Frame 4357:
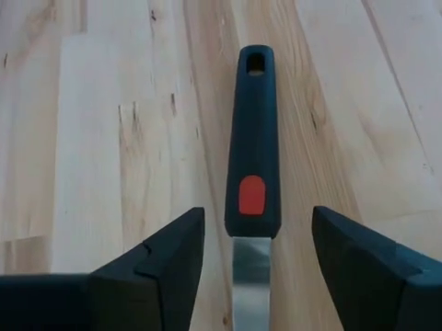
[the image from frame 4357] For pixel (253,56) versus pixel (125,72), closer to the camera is pixel (253,56).
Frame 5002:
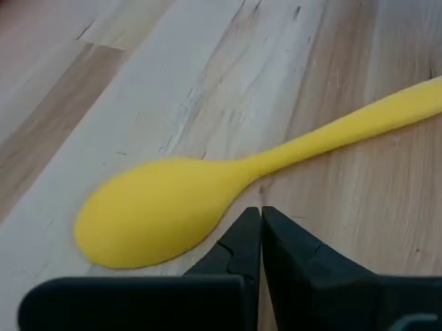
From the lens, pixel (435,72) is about 16.1 cm away.
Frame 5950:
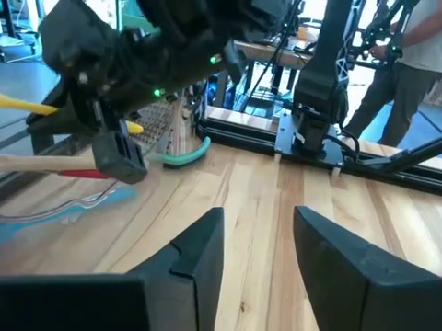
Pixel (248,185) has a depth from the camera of 45.6 cm.
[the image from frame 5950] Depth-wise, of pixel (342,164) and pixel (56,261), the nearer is pixel (56,261).
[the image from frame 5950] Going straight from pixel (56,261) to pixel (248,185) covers 26.7 cm.
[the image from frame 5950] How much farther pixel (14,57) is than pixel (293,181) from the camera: 296.4 cm.
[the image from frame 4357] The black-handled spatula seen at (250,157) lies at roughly 14.6 cm from the camera.
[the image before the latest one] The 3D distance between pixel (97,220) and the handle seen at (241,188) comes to 5.8 cm.
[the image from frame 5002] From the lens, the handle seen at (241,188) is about 12.4 cm away.
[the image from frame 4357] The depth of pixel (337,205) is 15.8 cm.
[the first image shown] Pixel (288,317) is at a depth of 14.4 cm.
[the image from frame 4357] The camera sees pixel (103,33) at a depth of 22.5 cm.
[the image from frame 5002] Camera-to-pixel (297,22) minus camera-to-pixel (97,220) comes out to 7.2 cm.
